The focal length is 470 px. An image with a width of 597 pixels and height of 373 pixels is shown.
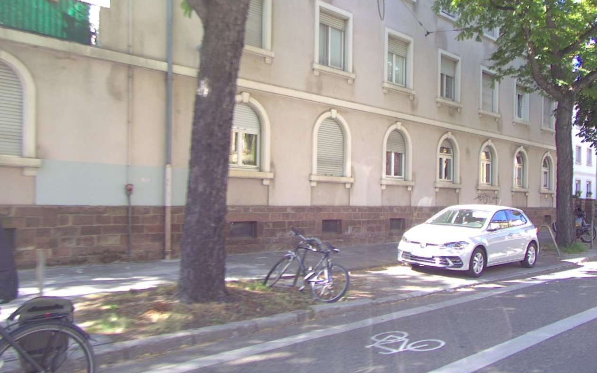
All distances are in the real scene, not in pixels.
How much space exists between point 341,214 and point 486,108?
913cm

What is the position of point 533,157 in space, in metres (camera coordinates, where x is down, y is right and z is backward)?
(-1.30, 11.04, -22.31)

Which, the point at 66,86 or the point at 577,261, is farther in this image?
the point at 577,261

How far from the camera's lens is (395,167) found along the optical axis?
630 inches

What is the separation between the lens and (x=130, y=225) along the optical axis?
9.71 metres

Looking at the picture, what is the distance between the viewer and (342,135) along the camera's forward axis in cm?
1412

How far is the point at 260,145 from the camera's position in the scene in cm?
1223

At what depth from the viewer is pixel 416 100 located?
53.5 ft

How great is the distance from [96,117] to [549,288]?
9.10 m

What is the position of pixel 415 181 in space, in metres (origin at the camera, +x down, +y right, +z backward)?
(-0.14, 3.98, -16.08)

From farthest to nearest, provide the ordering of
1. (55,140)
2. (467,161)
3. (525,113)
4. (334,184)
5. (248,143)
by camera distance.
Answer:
(525,113) > (467,161) > (334,184) > (248,143) > (55,140)

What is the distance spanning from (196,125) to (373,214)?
31.5 ft

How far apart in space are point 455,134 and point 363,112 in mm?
5125

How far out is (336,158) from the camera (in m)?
14.0

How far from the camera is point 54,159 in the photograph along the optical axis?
8.94 meters

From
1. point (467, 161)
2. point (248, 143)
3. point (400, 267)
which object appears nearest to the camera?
point (400, 267)

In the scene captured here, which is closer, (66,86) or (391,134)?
(66,86)

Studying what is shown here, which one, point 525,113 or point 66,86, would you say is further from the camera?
point 525,113

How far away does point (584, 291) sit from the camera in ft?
26.5

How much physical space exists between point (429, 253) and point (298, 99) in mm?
5561

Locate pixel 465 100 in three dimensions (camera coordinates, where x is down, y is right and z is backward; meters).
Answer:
(-3.18, 6.43, -18.38)

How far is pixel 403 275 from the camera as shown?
9.40m

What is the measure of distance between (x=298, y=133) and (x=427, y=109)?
20.2 ft
